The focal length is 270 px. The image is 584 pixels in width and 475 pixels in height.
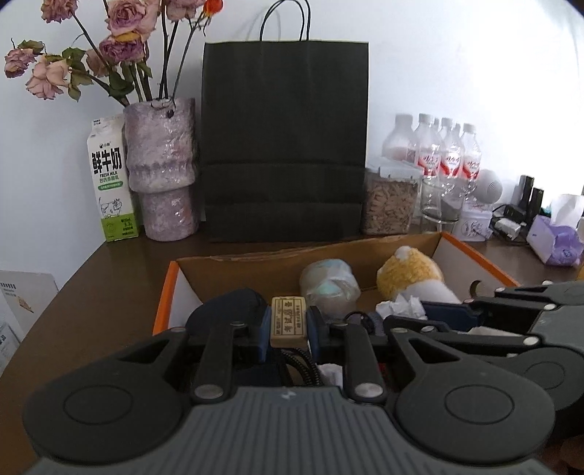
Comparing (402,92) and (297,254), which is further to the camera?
(402,92)

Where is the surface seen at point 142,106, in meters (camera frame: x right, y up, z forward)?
(-0.219, 0.206, 0.327)

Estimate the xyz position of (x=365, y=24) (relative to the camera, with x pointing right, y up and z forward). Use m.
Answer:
(0.147, 0.425, 0.384)

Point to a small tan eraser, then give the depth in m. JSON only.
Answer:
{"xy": [288, 320], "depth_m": 0.139}

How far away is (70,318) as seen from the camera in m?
0.26

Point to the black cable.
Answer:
(303, 365)

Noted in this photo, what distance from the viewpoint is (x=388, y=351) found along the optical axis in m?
0.09

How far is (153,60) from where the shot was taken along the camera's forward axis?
376mm

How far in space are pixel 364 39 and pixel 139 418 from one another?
587mm

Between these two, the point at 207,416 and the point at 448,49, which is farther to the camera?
the point at 448,49

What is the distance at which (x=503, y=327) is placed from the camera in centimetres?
13.0

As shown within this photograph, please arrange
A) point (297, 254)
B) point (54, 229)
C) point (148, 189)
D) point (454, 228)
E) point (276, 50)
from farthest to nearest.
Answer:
point (54, 229)
point (454, 228)
point (148, 189)
point (276, 50)
point (297, 254)

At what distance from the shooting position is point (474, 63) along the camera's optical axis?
40.9cm

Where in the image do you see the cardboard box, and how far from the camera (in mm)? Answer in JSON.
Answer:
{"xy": [471, 252], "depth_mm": 271}

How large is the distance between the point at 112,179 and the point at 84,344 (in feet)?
0.98

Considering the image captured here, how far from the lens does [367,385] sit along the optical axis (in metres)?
0.06

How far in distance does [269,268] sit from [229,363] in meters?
0.21

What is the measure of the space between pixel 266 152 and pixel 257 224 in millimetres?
116

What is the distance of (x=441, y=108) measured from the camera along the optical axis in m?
0.46

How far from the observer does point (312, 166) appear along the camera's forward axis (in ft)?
1.33
